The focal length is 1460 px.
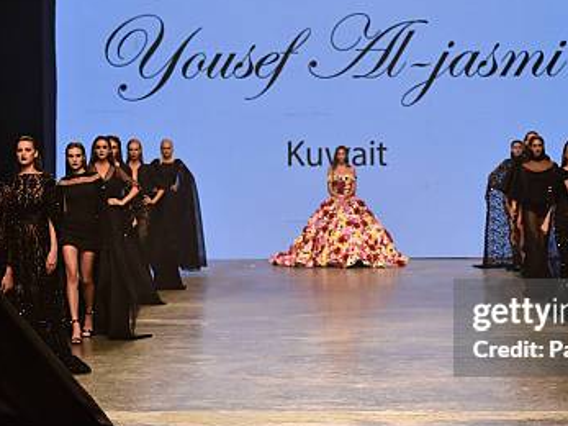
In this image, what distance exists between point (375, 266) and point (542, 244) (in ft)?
12.0

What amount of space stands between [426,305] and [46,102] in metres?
4.61

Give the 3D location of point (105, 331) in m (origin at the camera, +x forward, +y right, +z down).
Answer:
(10.63, -1.29, 0.86)

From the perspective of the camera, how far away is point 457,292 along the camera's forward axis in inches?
569

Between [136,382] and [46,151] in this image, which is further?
[46,151]

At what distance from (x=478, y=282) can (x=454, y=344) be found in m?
5.53

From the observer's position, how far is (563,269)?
38.2 feet

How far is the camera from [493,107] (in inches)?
764

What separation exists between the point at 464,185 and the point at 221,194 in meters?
3.26

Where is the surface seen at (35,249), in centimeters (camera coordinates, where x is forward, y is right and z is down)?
(845, -142, 21)

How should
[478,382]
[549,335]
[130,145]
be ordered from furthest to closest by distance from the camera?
[130,145] > [549,335] > [478,382]

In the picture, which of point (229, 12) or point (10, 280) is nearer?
point (10, 280)

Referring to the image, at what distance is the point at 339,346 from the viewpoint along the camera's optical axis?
382 inches

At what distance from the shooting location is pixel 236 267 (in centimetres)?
1846

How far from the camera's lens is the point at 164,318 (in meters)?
11.8

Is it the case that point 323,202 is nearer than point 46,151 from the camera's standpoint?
No

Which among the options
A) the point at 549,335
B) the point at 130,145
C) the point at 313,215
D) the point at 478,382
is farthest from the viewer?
the point at 313,215

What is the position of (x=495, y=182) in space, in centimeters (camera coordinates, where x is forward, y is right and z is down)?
(1820, 264, -38)

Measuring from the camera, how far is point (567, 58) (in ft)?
63.3

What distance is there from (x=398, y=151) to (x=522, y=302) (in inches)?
263

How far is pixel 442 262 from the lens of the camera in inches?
745

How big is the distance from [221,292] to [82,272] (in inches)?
161

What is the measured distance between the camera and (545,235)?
14566mm
